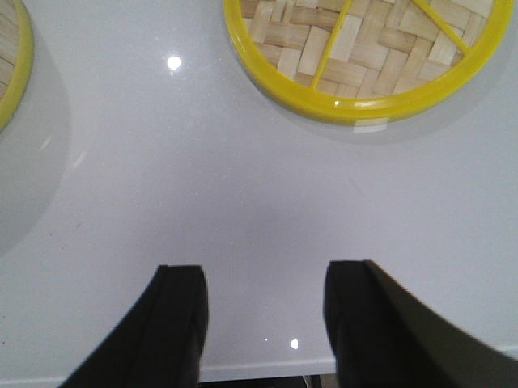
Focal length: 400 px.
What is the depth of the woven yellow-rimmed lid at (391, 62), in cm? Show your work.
Physical size ≈ 17.7 cm
Opposite edges: (242, 62), (485, 62)
Size in the image = 485 − 242 = 243 px
Depth = focal length × physical size ÷ size in the image = 400 × 17.7 ÷ 243 = 29.1 cm
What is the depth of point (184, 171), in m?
0.319
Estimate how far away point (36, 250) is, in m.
0.321
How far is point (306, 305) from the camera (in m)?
0.289
